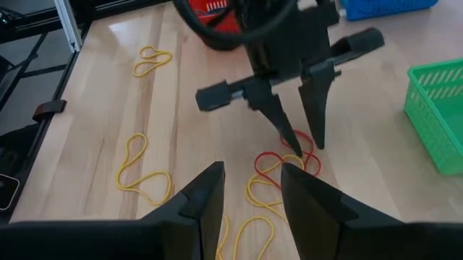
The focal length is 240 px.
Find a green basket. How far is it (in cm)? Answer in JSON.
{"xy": [435, 94], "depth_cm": 26.4}
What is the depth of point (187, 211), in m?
0.061
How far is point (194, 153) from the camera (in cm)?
30.7
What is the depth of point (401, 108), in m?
0.282
